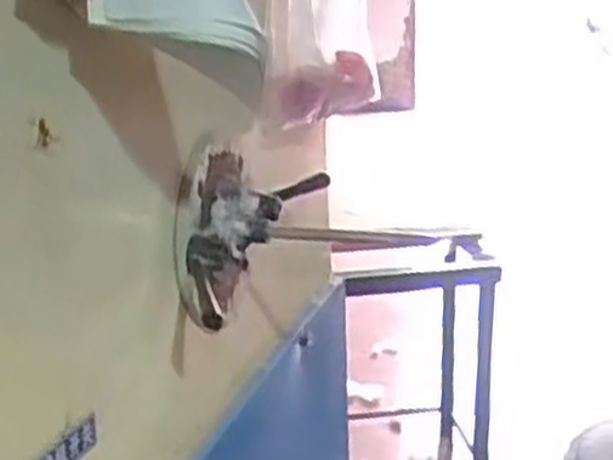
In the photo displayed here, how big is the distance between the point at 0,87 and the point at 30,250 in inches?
4.47

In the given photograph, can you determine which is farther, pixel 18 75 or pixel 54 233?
pixel 54 233

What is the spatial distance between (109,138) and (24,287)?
5.17 inches

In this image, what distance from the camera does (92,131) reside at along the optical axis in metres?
0.671

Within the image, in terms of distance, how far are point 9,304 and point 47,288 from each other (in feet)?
0.122

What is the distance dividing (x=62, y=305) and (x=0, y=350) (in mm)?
65

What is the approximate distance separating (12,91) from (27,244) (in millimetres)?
104

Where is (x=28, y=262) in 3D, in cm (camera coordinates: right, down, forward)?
(-18.7, 2.2, 62.5)

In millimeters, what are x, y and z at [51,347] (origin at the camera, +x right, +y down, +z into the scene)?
(-182, 84, 663)

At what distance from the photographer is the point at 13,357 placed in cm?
62.3

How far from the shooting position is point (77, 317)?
67.8cm

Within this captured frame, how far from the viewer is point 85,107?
0.659 m

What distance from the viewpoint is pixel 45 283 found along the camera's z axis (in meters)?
0.647

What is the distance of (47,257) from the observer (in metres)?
0.645

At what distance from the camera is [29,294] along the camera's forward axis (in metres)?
0.634

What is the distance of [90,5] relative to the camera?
60.4 centimetres

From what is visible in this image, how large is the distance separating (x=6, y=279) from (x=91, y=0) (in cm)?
19.1

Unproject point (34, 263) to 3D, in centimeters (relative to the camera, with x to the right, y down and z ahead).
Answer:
(-18.5, 2.3, 63.2)

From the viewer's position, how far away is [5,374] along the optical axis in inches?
24.32
